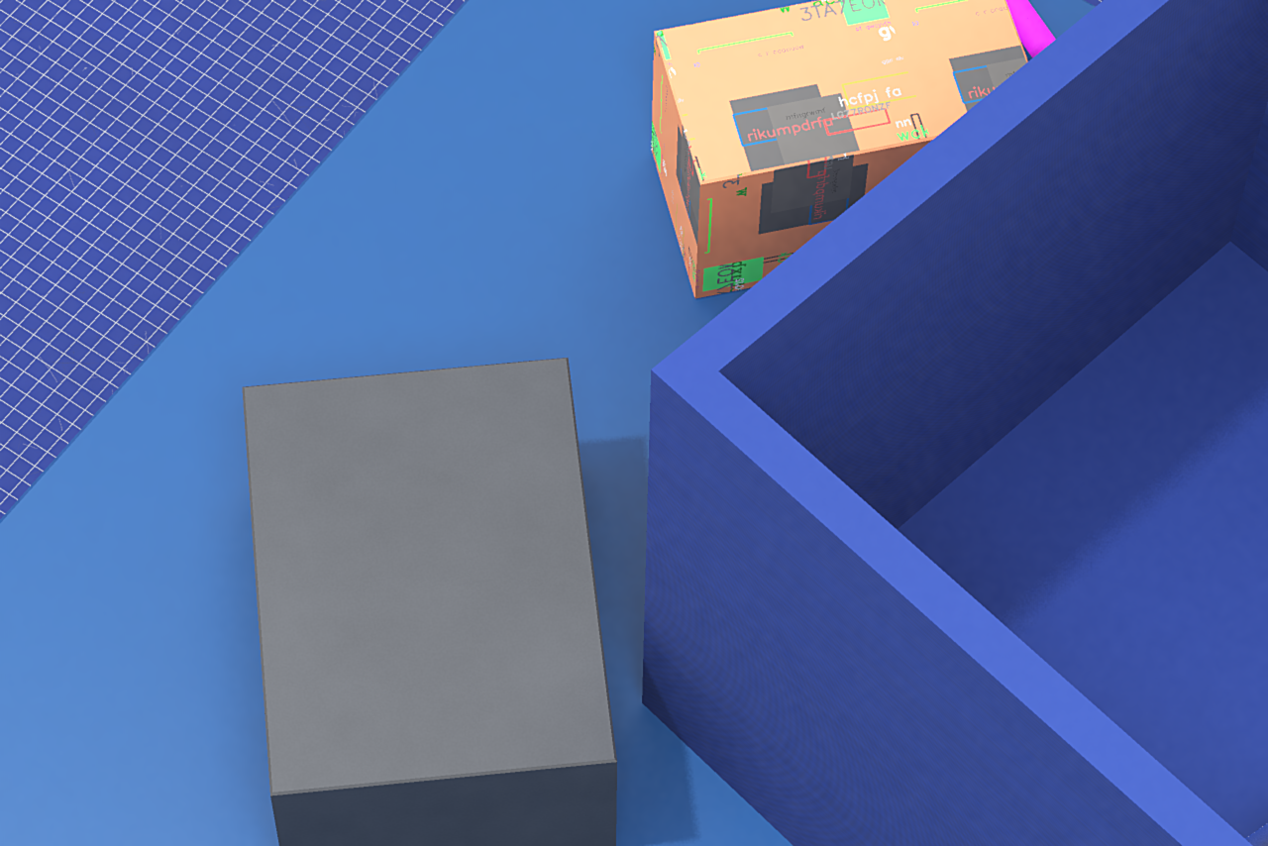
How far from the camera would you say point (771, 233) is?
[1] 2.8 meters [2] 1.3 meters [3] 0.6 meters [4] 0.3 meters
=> 2
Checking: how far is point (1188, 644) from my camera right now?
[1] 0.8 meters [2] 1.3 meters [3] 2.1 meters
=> 2
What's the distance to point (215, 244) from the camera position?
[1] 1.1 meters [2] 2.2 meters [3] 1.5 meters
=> 2
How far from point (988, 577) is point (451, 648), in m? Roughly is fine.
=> 0.2 meters.
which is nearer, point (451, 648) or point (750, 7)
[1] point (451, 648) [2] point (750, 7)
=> 1
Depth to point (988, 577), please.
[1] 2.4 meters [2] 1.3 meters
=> 2
